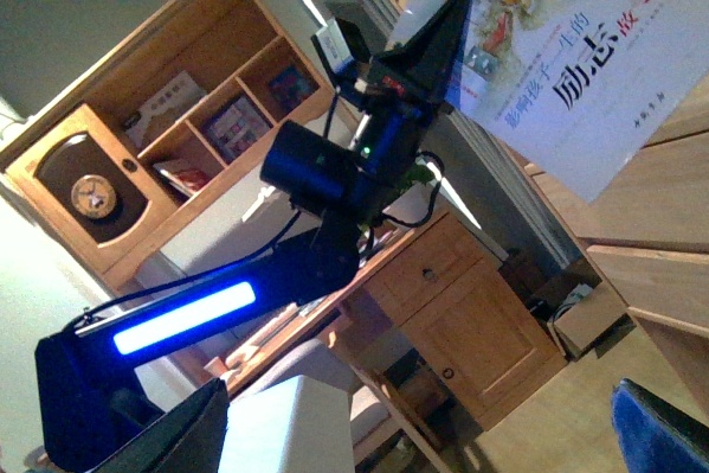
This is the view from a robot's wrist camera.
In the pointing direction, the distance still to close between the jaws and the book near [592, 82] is 25.7cm.
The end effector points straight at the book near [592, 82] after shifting 13.1cm to the right and 3.4cm up.
